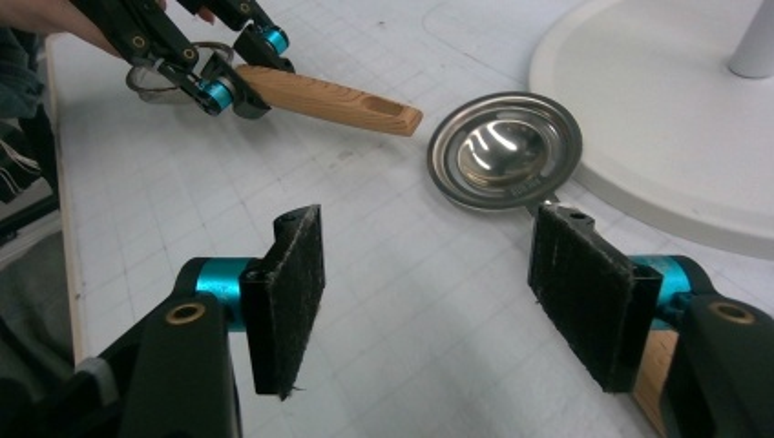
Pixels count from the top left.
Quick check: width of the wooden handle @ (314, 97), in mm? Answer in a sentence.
The width of the wooden handle @ (314, 97) is 18 mm.
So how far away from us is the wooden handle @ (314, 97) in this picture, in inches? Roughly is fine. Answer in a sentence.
The wooden handle @ (314, 97) sits 8 in from the camera.
